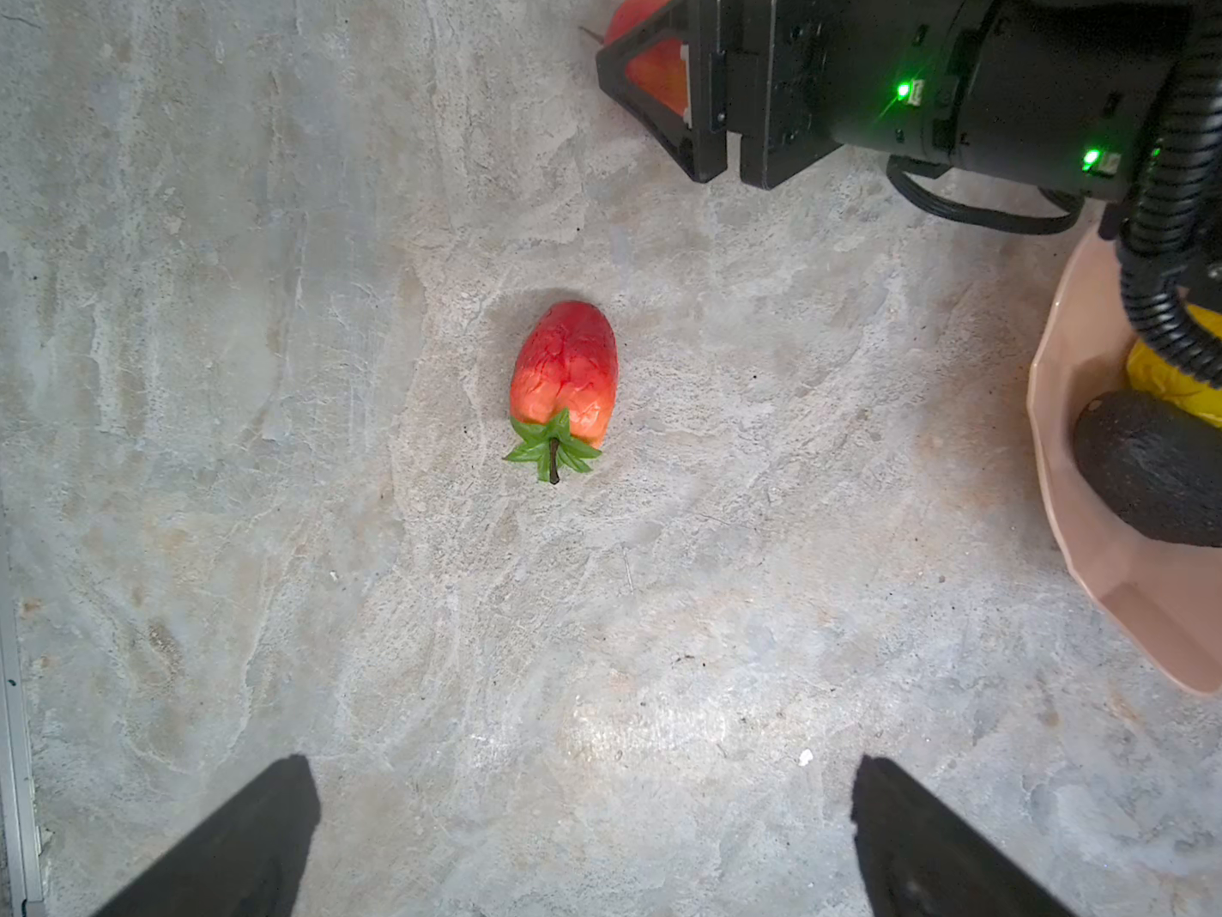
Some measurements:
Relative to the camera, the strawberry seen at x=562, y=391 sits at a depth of 25.8 centimetres.
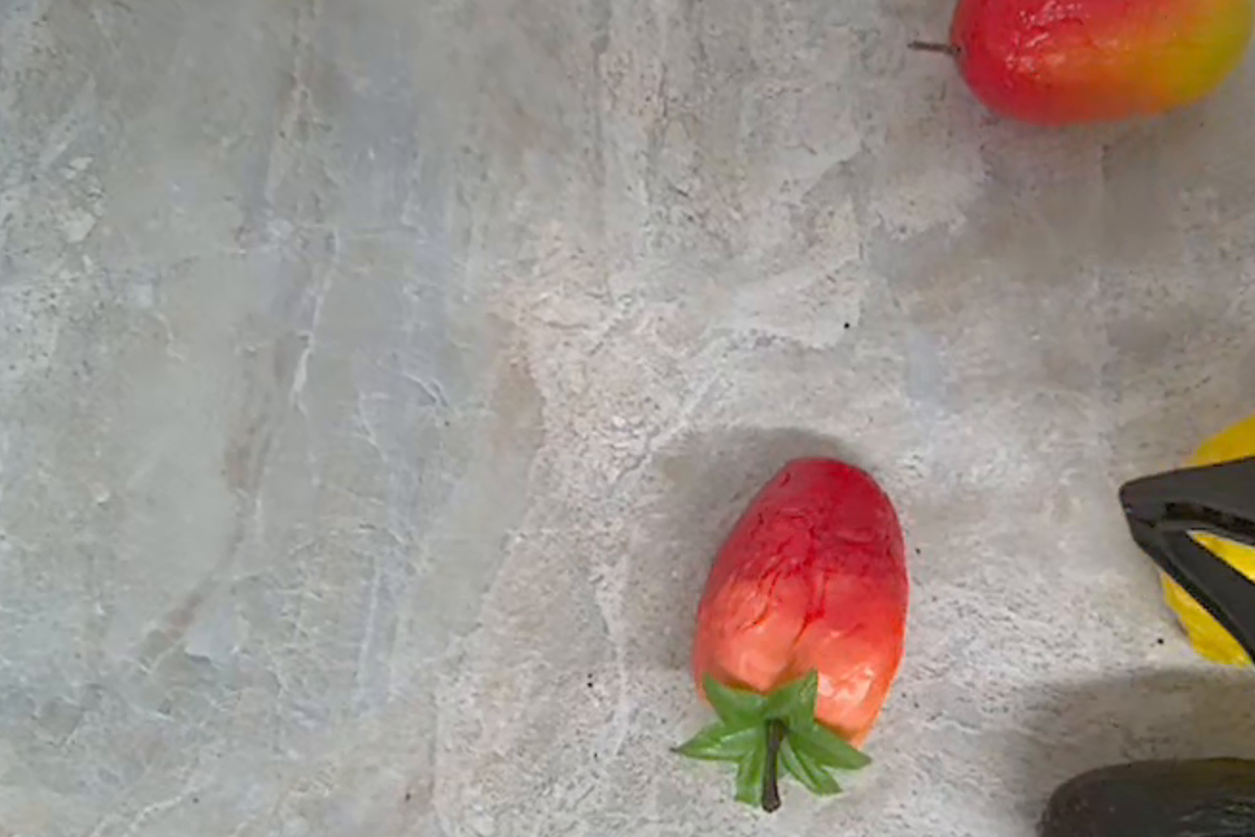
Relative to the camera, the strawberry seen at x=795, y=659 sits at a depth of 30.3 centimetres.
